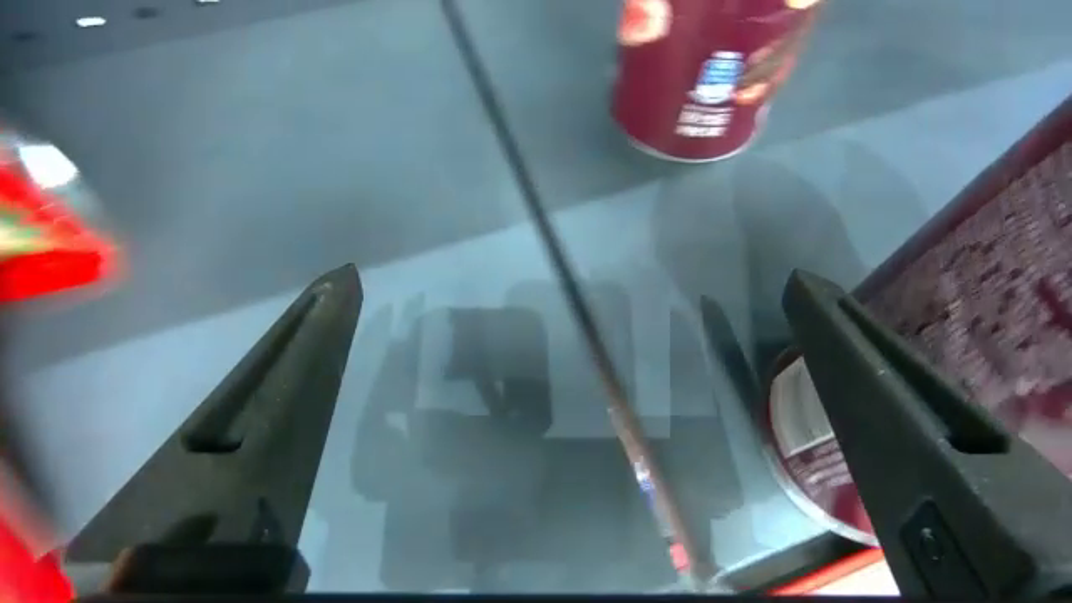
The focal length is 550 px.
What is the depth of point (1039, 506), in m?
0.07
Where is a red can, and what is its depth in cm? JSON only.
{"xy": [709, 51], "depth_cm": 18.5}
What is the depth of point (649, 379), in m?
0.19
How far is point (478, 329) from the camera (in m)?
0.20
